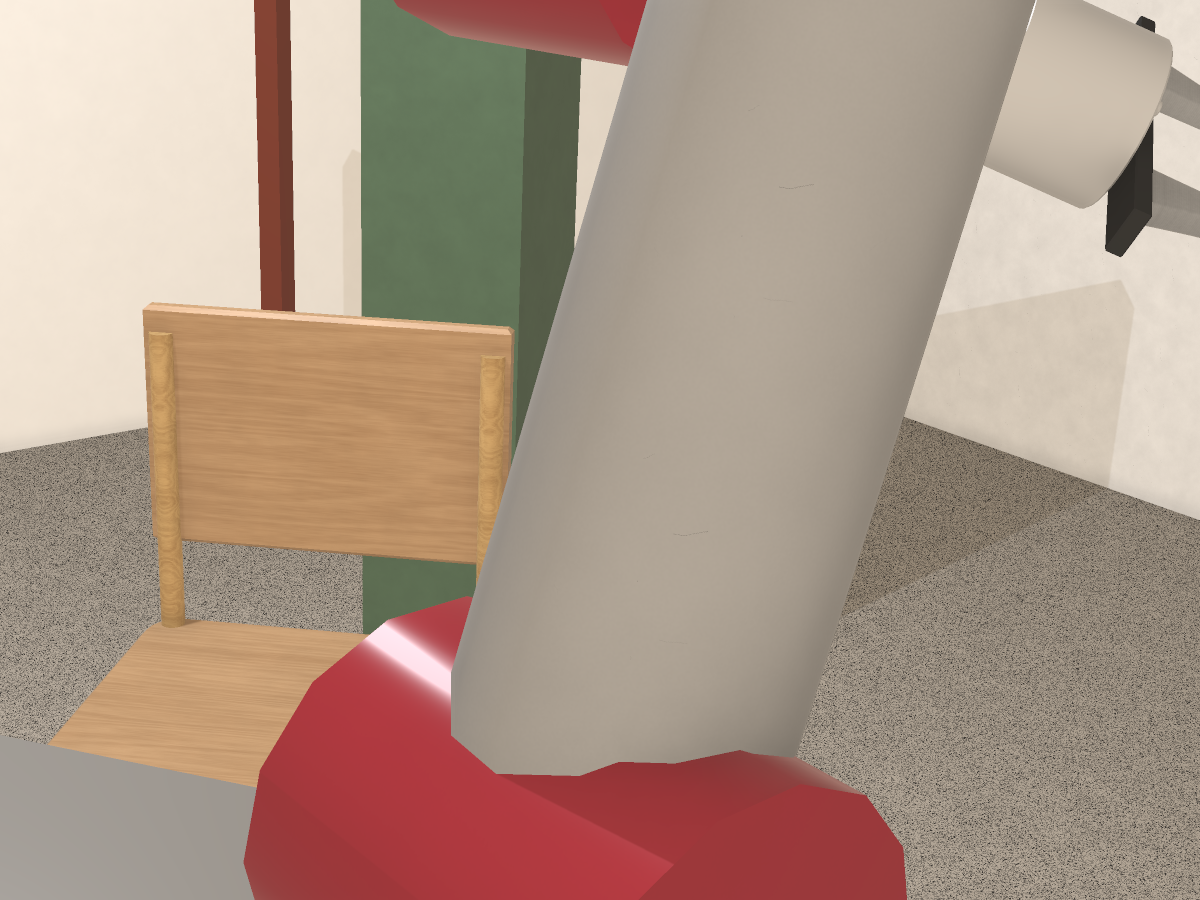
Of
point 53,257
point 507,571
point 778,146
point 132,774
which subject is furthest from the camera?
point 53,257

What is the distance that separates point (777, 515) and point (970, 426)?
4069 millimetres

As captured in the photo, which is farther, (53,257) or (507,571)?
(53,257)

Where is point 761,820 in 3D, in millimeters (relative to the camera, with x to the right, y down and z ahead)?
(33, 75, 349)

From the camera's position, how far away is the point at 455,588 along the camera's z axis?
9.747ft

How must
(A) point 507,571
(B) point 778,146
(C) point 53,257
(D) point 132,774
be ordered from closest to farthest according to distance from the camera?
(B) point 778,146 → (A) point 507,571 → (D) point 132,774 → (C) point 53,257

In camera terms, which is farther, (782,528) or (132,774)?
(132,774)

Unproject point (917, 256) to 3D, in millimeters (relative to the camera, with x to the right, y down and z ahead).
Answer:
(67, -41, 360)

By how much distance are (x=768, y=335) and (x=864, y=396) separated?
2.6 centimetres

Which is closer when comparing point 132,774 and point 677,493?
point 677,493

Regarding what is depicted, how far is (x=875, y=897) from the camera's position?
1.264ft

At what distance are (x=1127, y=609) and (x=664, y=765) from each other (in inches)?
125.19

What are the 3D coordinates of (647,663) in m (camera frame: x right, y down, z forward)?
(0.010, 0.045, 0.358)

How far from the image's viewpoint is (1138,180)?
523 mm

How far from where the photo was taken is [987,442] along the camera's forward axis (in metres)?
4.292

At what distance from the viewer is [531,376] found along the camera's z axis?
9.473 feet

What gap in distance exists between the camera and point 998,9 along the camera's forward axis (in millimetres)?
355

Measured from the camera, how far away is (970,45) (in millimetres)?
352

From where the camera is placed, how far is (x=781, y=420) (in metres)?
0.353

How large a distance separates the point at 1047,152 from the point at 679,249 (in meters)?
0.230

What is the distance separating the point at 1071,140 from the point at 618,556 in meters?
0.257

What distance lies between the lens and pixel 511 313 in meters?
2.784

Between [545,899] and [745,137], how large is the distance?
0.521ft
